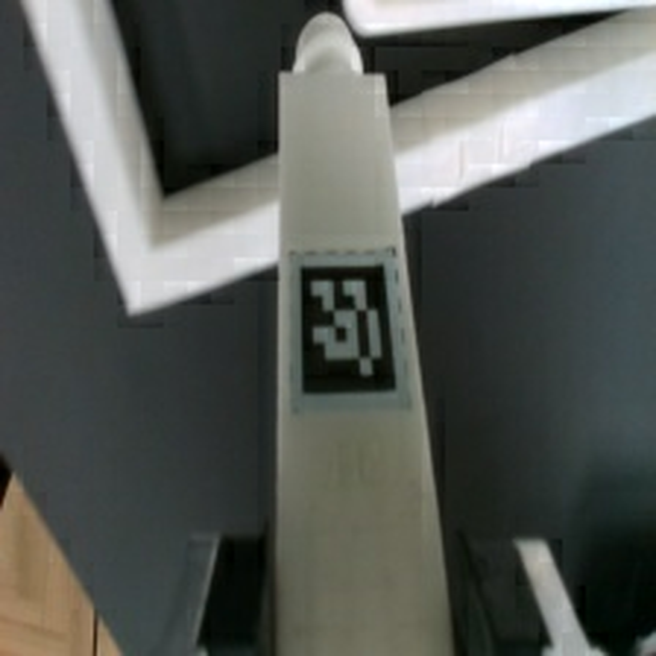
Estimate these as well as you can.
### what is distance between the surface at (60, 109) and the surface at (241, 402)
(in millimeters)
~153 mm

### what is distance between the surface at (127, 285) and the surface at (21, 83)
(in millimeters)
~78 mm

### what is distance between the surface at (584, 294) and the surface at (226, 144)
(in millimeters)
~245 mm

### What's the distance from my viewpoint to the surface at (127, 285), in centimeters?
~25.6 cm

